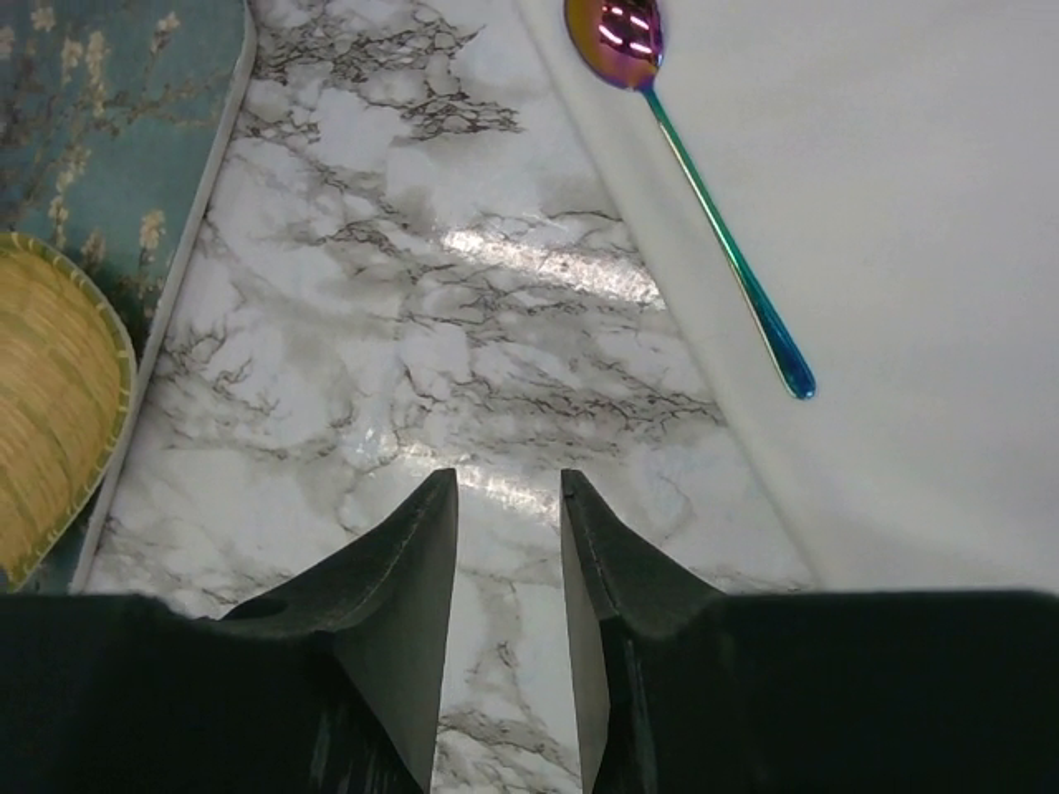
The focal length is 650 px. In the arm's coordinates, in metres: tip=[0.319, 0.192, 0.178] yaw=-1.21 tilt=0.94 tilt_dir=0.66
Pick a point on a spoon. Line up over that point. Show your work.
Spoon: at (616, 33)
Going straight down, the gripper lands at: (653, 446)
Offset right in the picture ≈ -0.008 m
Offset up in the picture ≈ 0.180 m
Picture right, in the arm's axes = (cos(yaw), sin(yaw)) = (cos(-1.21), sin(-1.21)) = (0.353, -0.936)
Picture up, in the arm's axes = (-sin(yaw), cos(yaw)) = (0.936, 0.353)
Move = offset right × picture right + offset up × picture up = -0.008 × (0.353, -0.936) + 0.180 × (0.936, 0.353) = (0.166, 0.071) m
Goal = tip + move = (0.319, 0.192) + (0.166, 0.071) = (0.485, 0.263) m
Length of the move = √(0.166² + 0.071²) = 0.181 m
Lined up already (within 0.02 m)? 0.181 ≥ 0.02, so no
